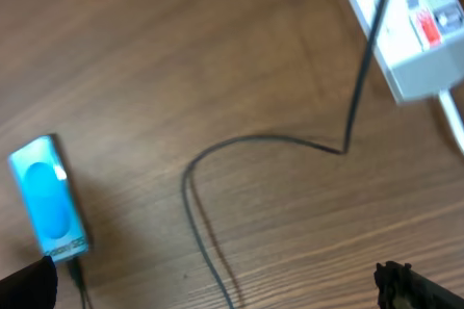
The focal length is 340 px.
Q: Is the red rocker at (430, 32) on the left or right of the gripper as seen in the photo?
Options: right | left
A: right
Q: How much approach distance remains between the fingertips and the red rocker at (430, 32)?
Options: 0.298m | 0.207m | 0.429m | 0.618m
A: 0.207m
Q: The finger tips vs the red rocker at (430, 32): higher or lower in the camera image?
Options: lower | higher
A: lower
